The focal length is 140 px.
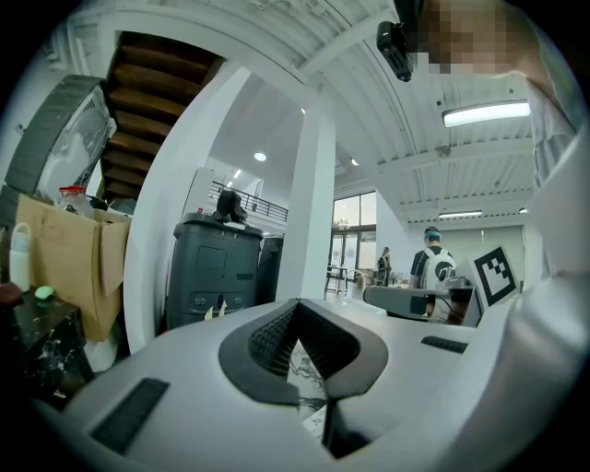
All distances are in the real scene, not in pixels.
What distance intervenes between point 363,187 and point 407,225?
277.0cm

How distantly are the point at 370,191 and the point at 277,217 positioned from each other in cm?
496.0

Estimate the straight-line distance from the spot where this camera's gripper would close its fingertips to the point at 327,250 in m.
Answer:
0.80

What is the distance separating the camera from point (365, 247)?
5.74 meters

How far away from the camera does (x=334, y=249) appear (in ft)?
22.01

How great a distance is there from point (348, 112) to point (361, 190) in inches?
227.77

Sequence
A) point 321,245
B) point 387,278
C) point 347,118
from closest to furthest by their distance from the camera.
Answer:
point 321,245
point 347,118
point 387,278

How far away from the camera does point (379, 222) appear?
213.09 inches

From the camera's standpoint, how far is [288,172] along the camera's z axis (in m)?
6.83

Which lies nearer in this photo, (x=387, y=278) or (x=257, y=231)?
(x=257, y=231)

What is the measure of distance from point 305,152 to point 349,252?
230.30 inches

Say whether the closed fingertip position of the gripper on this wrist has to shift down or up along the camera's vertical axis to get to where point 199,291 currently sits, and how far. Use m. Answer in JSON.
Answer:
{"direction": "down", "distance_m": 0.278}

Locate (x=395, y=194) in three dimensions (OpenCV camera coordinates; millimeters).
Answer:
(2500, -940, 2997)

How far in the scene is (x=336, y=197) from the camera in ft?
23.74

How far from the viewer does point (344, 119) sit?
1348 millimetres

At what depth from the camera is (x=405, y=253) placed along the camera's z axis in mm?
4429

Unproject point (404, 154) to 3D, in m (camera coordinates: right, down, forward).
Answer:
(1.797, -1.289, 1.771)

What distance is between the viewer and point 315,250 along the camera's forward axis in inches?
31.85

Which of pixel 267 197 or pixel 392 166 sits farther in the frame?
pixel 267 197

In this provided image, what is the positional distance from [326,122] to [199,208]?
123.8 centimetres

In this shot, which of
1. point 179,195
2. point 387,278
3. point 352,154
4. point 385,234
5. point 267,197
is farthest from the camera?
point 267,197

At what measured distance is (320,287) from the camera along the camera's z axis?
0.82 metres

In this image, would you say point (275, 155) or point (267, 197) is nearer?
point (275, 155)

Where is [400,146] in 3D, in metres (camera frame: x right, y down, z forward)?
(1.625, -1.335, 1.640)

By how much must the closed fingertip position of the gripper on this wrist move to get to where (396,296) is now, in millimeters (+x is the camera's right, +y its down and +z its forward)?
(110, 21, 23)

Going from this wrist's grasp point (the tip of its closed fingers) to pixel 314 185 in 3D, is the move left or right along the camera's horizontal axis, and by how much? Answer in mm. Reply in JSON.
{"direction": "right", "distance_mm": 115}

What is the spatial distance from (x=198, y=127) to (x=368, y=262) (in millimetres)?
6427
